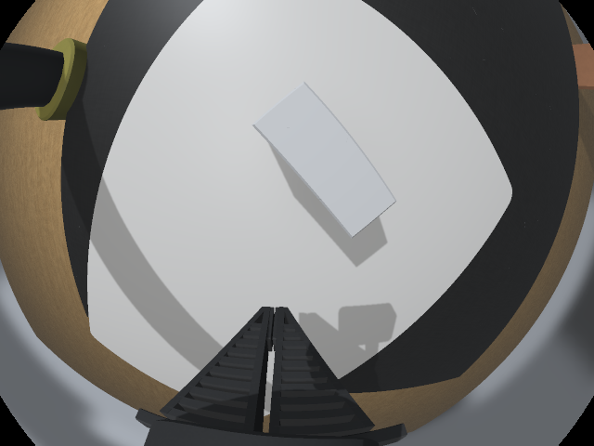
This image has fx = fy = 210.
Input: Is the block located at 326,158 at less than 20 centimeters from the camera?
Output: Yes.
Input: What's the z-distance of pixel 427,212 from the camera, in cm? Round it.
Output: 15 centimeters.
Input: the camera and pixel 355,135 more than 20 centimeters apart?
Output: No.
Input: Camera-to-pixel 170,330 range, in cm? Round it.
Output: 19 centimeters.
